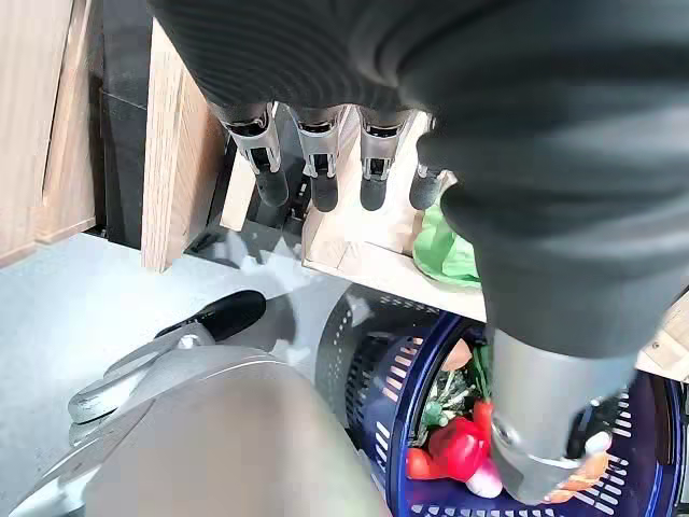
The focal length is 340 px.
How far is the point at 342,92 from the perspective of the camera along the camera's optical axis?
7.3 centimetres

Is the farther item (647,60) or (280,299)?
(280,299)

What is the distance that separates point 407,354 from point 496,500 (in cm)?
28.5

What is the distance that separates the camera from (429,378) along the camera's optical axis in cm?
38.1

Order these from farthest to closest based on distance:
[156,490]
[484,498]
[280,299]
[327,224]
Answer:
[280,299], [484,498], [327,224], [156,490]

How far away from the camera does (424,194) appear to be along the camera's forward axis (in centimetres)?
16.0

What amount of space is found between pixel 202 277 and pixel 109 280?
0.504ft

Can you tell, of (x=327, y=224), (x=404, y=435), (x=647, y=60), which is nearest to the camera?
(x=647, y=60)

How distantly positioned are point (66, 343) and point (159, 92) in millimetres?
571

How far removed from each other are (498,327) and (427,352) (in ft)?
1.101

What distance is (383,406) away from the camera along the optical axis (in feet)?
1.458

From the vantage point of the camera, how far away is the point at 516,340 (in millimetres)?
61

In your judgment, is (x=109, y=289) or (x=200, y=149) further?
(x=109, y=289)

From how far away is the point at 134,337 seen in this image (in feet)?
1.989

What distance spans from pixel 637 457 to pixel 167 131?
72.7 cm

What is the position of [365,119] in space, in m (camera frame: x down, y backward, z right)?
(-0.058, -0.124, 0.005)

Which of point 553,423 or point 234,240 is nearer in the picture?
point 553,423

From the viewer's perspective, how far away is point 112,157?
0.305 m

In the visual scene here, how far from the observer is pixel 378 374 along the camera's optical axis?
48.4 centimetres

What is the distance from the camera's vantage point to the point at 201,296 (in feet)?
2.084

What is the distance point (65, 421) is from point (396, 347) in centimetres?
58.2

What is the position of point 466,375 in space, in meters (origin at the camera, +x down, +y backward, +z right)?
(0.164, -0.566, 0.193)

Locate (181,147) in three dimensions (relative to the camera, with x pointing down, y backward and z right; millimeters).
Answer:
(-90, -233, -117)
